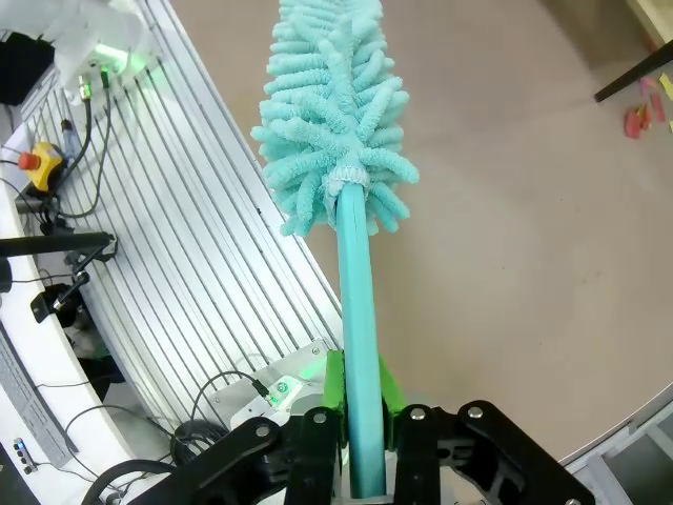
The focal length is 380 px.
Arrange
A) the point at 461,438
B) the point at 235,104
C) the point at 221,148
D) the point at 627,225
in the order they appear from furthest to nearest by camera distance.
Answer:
1. the point at 221,148
2. the point at 235,104
3. the point at 627,225
4. the point at 461,438

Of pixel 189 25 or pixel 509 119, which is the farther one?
pixel 189 25

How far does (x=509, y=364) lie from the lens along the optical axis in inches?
15.48

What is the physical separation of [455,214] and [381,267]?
3.99 inches

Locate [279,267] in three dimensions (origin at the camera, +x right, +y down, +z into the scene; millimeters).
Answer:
(-74, 7, 601)

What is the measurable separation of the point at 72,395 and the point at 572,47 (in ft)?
3.325

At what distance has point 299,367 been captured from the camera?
24.03 inches

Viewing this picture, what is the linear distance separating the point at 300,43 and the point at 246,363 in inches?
22.07

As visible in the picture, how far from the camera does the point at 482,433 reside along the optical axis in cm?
9.3

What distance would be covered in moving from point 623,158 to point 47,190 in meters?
0.986

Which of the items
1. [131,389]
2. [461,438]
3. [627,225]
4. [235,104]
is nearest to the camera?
[461,438]

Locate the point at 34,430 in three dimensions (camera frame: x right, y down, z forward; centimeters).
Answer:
(-76.8, 44.0, 72.6)

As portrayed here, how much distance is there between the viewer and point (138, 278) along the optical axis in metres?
0.687

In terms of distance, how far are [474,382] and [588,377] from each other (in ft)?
0.472

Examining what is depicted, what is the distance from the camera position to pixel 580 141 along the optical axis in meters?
0.339

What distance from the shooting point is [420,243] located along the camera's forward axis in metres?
0.408

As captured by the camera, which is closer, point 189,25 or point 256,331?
point 189,25

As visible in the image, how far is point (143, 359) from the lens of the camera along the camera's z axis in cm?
70.9

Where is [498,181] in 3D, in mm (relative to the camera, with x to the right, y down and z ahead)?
(183, -87, 374)

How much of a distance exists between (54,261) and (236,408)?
479 mm

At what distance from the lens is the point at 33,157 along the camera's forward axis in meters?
0.608

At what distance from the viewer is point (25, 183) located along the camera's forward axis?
2.188ft

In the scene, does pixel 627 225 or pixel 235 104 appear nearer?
pixel 627 225
